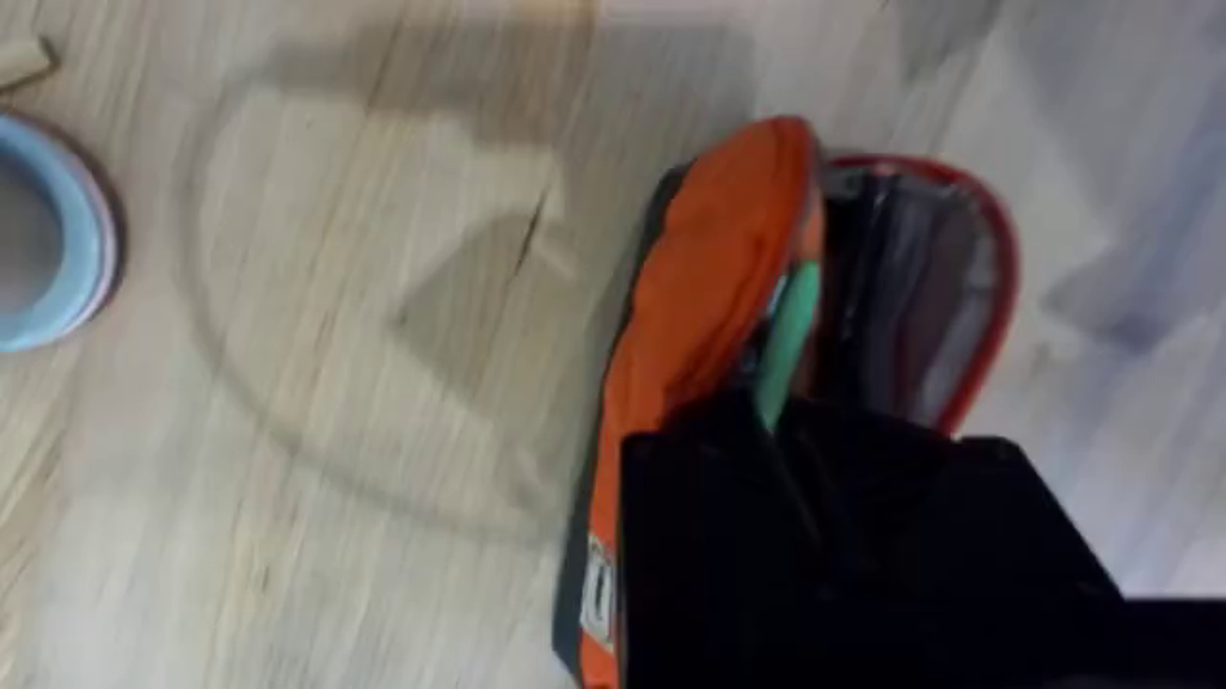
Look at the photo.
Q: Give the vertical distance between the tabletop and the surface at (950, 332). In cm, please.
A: Its height is 8.2 cm.
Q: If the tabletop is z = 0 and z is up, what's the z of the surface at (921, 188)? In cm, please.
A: Its height is 5.5 cm.
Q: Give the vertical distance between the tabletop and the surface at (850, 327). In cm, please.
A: Its height is 5.1 cm.
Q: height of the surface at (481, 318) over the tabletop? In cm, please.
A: Its height is 0.0 cm.
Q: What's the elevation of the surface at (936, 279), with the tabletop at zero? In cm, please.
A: Its height is 6.8 cm.
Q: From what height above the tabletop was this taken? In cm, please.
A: The camera is at 26.0 cm.
